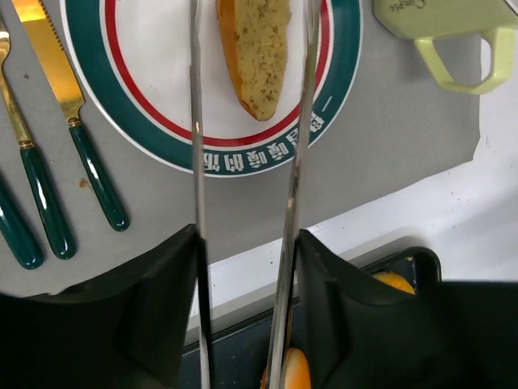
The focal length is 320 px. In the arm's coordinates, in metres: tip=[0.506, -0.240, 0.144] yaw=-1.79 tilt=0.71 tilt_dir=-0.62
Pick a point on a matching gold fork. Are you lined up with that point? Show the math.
Matching gold fork: at (32, 186)
Going straight down, the gripper lands at: (207, 186)
Gap right in the picture ≈ -0.119 m
Gap up in the picture ≈ 0.007 m
Picture right, in the arm's axes = (cos(yaw), sin(yaw)) = (cos(-1.79), sin(-1.79)) = (-0.217, -0.976)
Picture up, in the arm's axes = (-sin(yaw), cos(yaw)) = (0.976, -0.217)
Move = gap right * picture right + gap up * picture up = -0.119 * (-0.217, -0.976) + 0.007 * (0.976, -0.217) = (0.033, 0.115) m
New position = tip + move = (0.506, -0.240) + (0.033, 0.115) = (0.539, -0.125) m
Distance to move = sqrt(0.033^2 + 0.115^2) = 0.120 m
Lined up (within 0.02 m)? 0.120 >= 0.02, so no
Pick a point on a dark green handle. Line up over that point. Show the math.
Dark green handle: at (73, 121)
Going straight down, the gripper lands at: (207, 186)
Gap right in the picture ≈ -0.089 m
Gap up in the picture ≈ 0.050 m
Picture right, in the arm's axes = (cos(yaw), sin(yaw)) = (cos(-1.79), sin(-1.79)) = (-0.217, -0.976)
Picture up, in the arm's axes = (-sin(yaw), cos(yaw)) = (0.976, -0.217)
Move = gap right * picture right + gap up * picture up = -0.089 * (-0.217, -0.976) + 0.050 * (0.976, -0.217) = (0.068, 0.076) m
New position = tip + move = (0.506, -0.240) + (0.068, 0.076) = (0.574, -0.164) m
Distance to move = sqrt(0.068^2 + 0.076^2) = 0.102 m
Lined up before the move (within 0.02 m)? 0.102 >= 0.02, so no
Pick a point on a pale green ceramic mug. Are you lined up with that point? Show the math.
Pale green ceramic mug: at (437, 24)
Going straight down, the gripper lands at: (207, 186)
Gap right in the picture ≈ 0.149 m
Gap up in the picture ≈ 0.115 m
Picture right, in the arm's axes = (cos(yaw), sin(yaw)) = (cos(-1.79), sin(-1.79)) = (-0.217, -0.976)
Picture up, in the arm's axes = (-sin(yaw), cos(yaw)) = (0.976, -0.217)
Move = gap right * picture right + gap up * picture up = 0.149 * (-0.217, -0.976) + 0.115 * (0.976, -0.217) = (0.080, -0.170) m
New position = tip + move = (0.506, -0.240) + (0.080, -0.170) = (0.586, -0.410) m
Distance to move = sqrt(0.080^2 + (-0.170)^2) = 0.188 m
Lined up (within 0.02 m)? 0.188 >= 0.02, so no
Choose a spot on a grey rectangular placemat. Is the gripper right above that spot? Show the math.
Grey rectangular placemat: at (388, 138)
Going straight down, the gripper lands at: (207, 186)
Gap right in the picture ≈ 0.165 m
Gap up in the picture ≈ 0.036 m
Picture right, in the arm's axes = (cos(yaw), sin(yaw)) = (cos(-1.79), sin(-1.79)) = (-0.217, -0.976)
Picture up, in the arm's axes = (-sin(yaw), cos(yaw)) = (0.976, -0.217)
Move = gap right * picture right + gap up * picture up = 0.165 * (-0.217, -0.976) + 0.036 * (0.976, -0.217) = (-0.001, -0.169) m
New position = tip + move = (0.506, -0.240) + (-0.001, -0.169) = (0.505, -0.409) m
Distance to move = sqrt((-0.001)^2 + (-0.169)^2) = 0.169 m
Lined up (within 0.02 m)? 0.169 >= 0.02, so no
